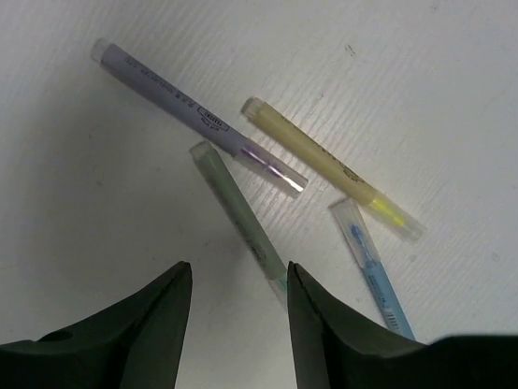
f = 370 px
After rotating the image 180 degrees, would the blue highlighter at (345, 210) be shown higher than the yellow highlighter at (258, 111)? yes
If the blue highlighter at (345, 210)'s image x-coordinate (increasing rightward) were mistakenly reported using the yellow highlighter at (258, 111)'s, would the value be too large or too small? too small
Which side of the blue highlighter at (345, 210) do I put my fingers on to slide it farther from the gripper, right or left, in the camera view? left
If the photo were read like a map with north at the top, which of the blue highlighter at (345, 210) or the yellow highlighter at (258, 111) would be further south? the blue highlighter
